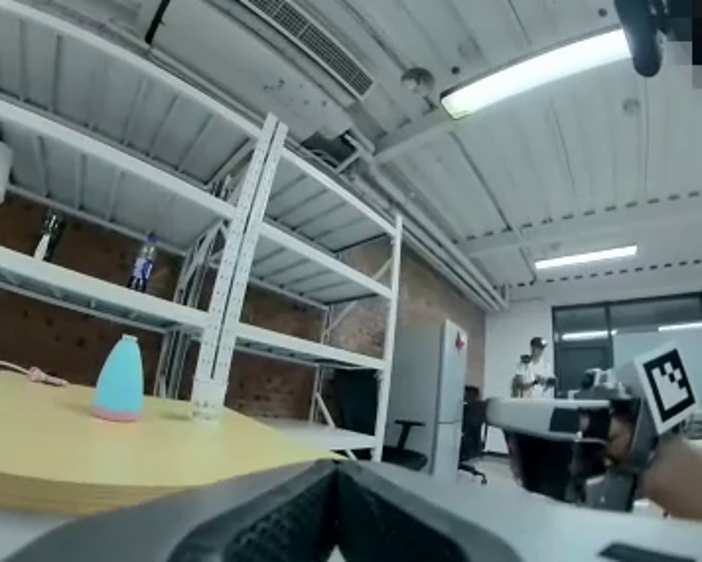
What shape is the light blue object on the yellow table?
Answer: It is a rounded cone that narrows towards the top.
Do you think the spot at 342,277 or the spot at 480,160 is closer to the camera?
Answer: the spot at 342,277
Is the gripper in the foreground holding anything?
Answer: No, nothing can be seen held in the dark gripper at the bottom of the view.
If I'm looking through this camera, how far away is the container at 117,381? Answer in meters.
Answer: 0.4 m
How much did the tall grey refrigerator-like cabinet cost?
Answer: The photo can't show its price.
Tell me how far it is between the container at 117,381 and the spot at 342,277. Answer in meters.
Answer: 1.3 m
